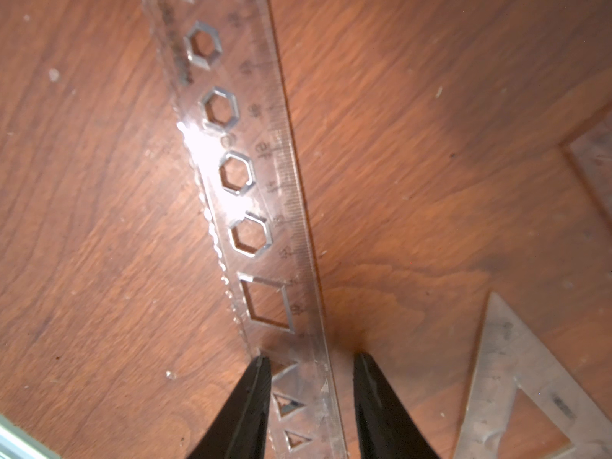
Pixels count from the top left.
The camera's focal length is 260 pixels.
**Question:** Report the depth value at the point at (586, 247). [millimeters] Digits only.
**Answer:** 74

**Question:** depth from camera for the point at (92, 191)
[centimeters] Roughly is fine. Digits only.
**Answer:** 8

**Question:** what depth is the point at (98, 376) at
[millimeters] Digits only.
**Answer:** 111

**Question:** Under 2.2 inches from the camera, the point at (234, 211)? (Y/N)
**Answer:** N

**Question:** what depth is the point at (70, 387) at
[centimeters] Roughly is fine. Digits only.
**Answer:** 11

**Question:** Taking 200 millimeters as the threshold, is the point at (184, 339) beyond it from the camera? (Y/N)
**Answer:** N

